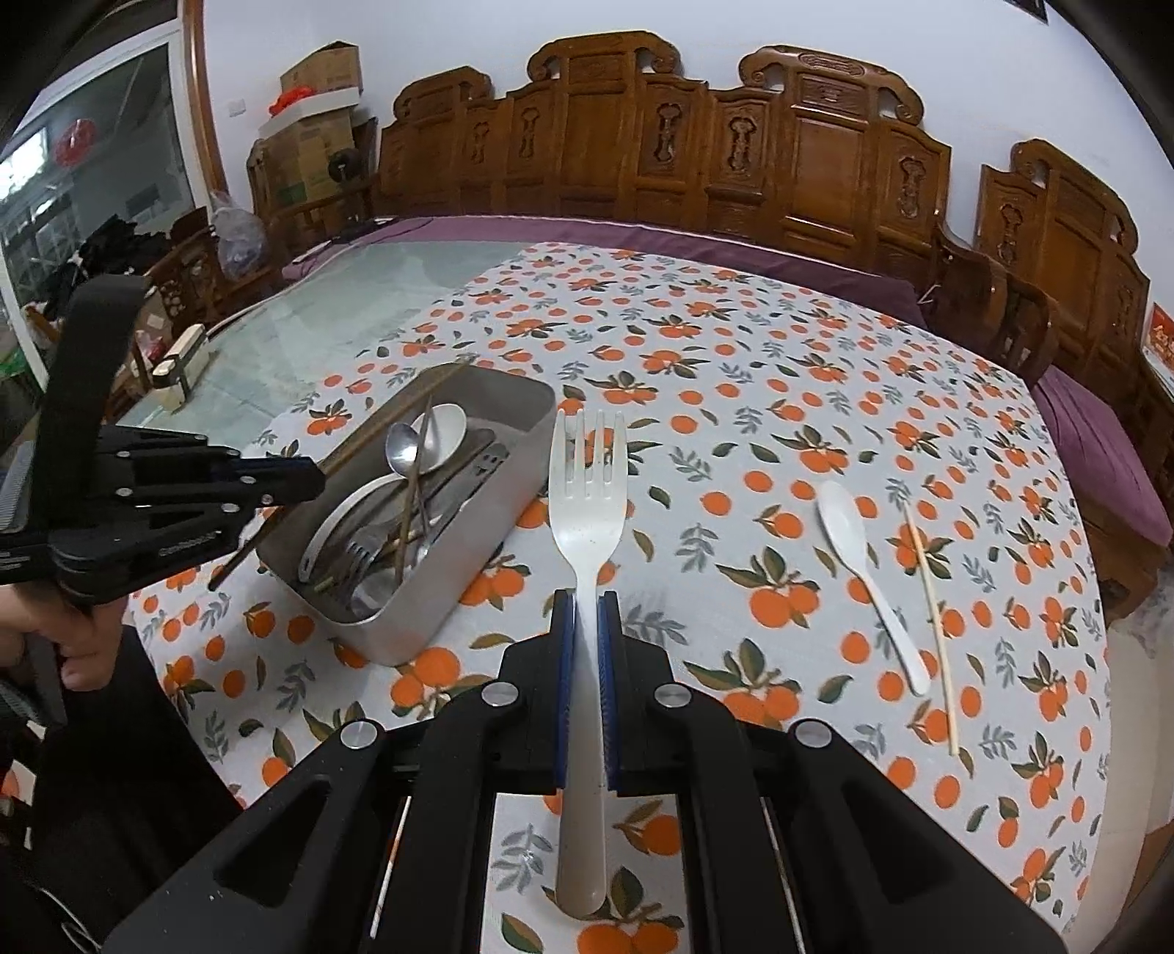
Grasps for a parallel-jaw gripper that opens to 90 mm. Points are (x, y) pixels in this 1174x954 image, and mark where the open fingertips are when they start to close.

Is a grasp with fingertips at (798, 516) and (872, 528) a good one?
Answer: Yes

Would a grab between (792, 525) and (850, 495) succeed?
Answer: Yes

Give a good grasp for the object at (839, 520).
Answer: [[804, 530], [869, 528]]

